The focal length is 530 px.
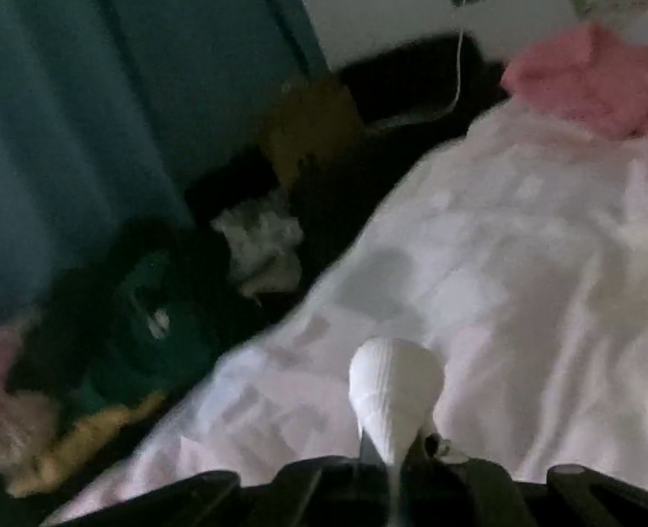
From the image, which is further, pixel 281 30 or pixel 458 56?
pixel 281 30

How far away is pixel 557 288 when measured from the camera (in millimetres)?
343

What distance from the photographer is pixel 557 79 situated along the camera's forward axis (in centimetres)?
54.5

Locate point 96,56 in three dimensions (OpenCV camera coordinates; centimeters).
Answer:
(-65.8, -59.8, 132.2)

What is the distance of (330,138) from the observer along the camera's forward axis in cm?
133.6

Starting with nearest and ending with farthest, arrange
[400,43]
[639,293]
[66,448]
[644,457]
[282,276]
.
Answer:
[644,457], [639,293], [66,448], [282,276], [400,43]

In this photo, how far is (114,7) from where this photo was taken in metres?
1.340

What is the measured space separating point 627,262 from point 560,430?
16.0 cm

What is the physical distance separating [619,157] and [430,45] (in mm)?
1032

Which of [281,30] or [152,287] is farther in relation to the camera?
[281,30]

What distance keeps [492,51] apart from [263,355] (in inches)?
48.25

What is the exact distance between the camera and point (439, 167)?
0.549m

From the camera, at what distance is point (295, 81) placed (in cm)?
168.0

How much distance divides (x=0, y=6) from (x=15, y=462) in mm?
1187

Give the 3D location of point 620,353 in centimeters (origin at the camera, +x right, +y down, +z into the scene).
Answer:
(17.8, 5.1, 27.6)

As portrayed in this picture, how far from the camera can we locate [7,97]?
119.0cm

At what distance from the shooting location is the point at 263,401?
351 millimetres
